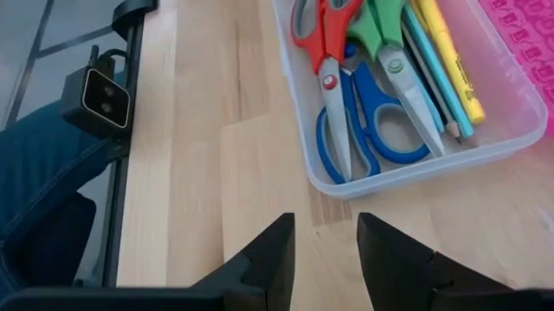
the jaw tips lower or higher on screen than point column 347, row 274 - Higher
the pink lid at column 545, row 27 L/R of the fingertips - Right
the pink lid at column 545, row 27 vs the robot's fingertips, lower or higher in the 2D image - Higher
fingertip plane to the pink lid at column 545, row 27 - 5.3 inches
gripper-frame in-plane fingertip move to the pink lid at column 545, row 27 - Right by 6.3 inches, then up by 3.0 inches
